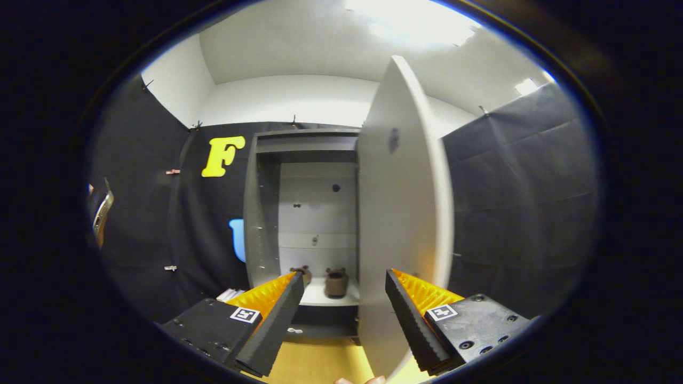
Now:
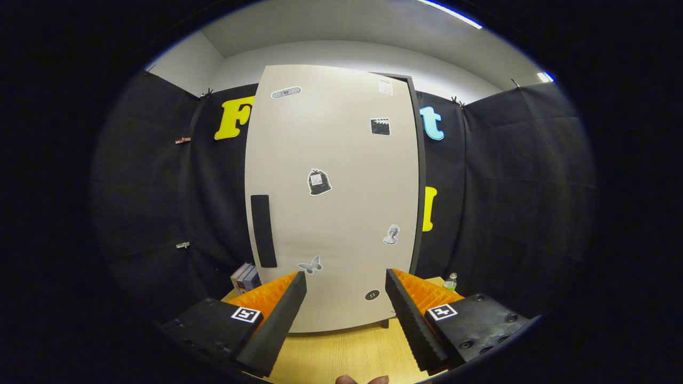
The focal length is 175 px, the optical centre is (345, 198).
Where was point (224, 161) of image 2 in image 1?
[210, 197]
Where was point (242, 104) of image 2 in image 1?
[228, 144]
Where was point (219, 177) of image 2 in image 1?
[205, 211]
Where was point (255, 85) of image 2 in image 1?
[239, 125]
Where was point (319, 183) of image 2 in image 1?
moved
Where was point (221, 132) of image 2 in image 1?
[208, 169]
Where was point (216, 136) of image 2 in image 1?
[204, 173]
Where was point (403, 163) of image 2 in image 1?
moved
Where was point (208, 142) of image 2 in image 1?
[197, 176]
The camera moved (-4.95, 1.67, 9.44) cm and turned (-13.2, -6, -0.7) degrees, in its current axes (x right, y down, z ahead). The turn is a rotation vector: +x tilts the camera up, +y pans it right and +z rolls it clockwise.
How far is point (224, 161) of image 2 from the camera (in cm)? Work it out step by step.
In image 1: (210, 197)
Lens distortion: too large to triangulate
Estimated depth ≈ 71.1 cm
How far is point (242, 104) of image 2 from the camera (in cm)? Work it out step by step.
In image 1: (228, 144)
Lens distortion: too large to triangulate
Estimated depth ≈ 69.5 cm
